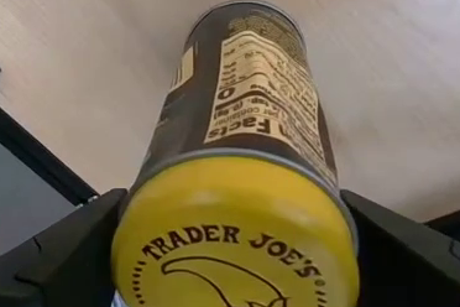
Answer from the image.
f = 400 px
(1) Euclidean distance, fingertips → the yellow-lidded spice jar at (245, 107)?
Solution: 1.3 in.
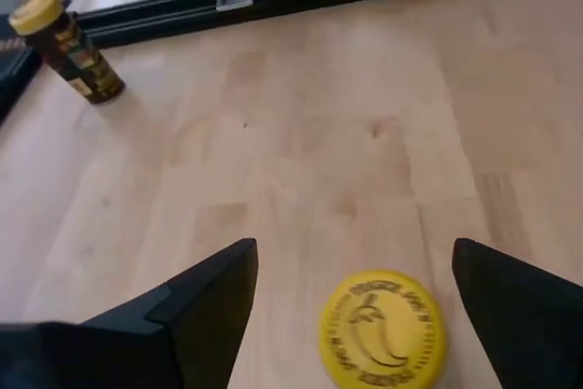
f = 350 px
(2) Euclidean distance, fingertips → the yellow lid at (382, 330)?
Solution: 1.4 in.
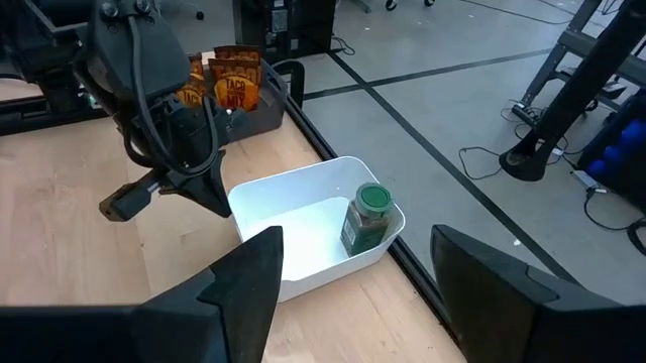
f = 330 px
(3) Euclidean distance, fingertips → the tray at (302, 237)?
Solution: 14.1 in.
